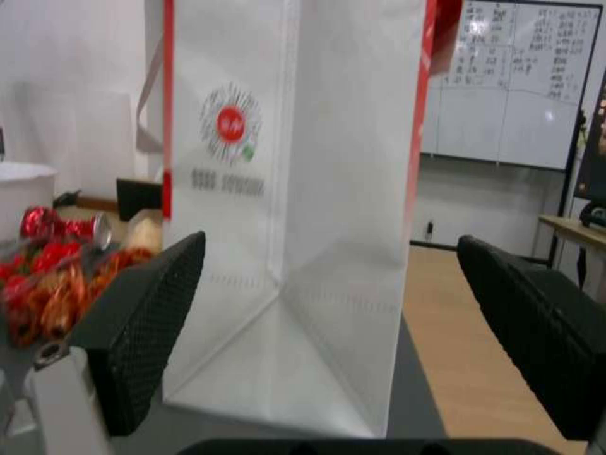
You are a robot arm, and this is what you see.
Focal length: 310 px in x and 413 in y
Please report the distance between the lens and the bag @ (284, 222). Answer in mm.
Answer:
239
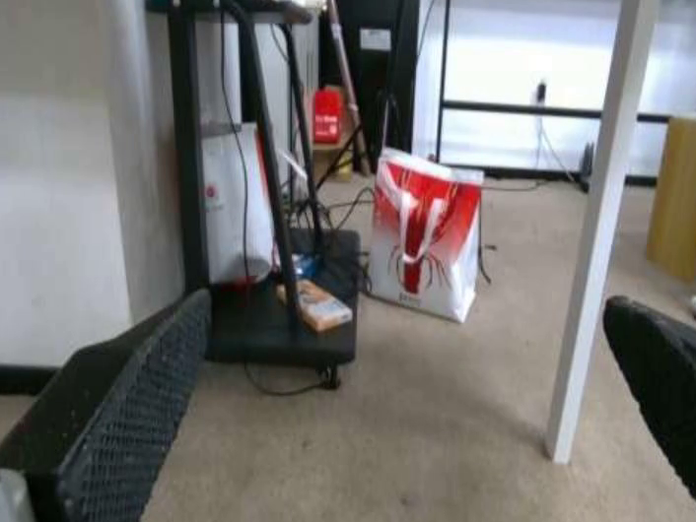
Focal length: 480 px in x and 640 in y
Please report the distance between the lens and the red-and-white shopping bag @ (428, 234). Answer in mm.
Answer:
1258
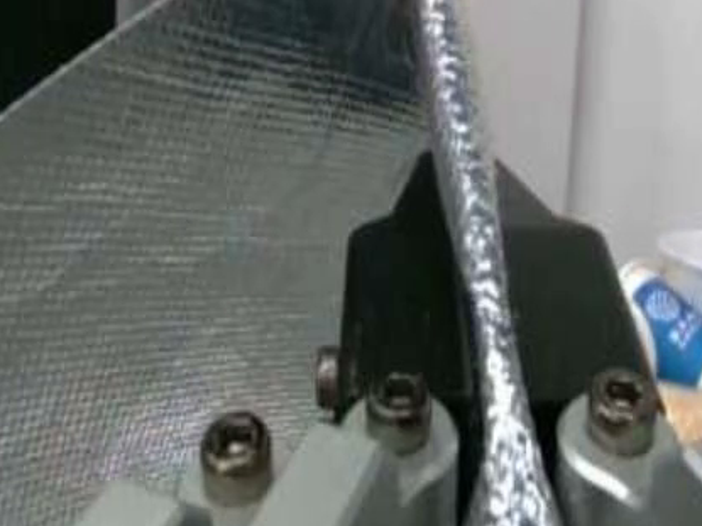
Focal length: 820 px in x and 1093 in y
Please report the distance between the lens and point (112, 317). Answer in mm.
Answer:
194
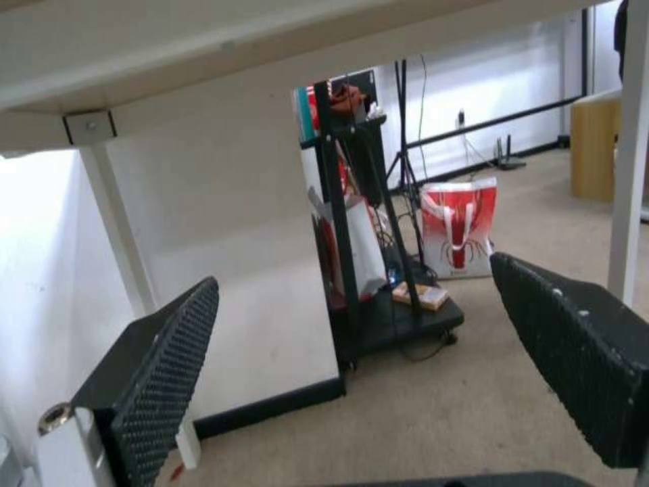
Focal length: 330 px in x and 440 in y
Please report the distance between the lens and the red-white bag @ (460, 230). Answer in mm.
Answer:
1347
